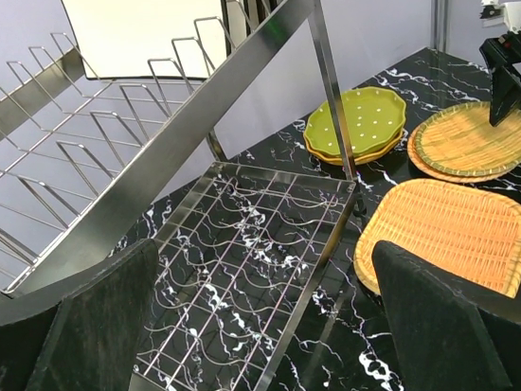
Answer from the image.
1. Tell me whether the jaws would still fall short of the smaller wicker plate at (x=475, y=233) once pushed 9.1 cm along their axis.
yes
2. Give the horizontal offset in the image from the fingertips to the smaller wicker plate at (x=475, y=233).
right 27.5 cm
